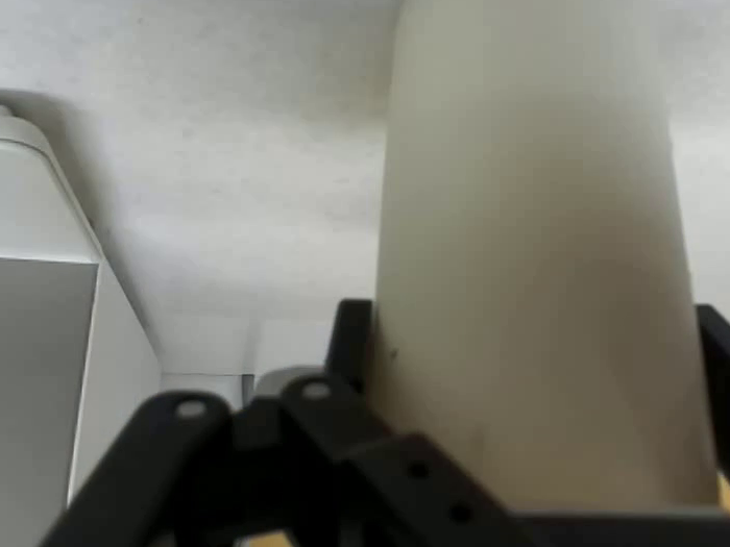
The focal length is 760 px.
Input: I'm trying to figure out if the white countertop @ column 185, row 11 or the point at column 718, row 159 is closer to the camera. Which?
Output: white countertop @ column 185, row 11
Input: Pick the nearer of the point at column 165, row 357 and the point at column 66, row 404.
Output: point at column 66, row 404
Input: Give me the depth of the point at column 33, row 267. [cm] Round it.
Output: 29
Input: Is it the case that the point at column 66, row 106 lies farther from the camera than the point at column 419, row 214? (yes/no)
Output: Yes
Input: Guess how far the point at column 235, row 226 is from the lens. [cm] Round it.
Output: 32
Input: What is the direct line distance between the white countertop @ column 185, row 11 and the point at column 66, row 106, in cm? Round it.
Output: 6
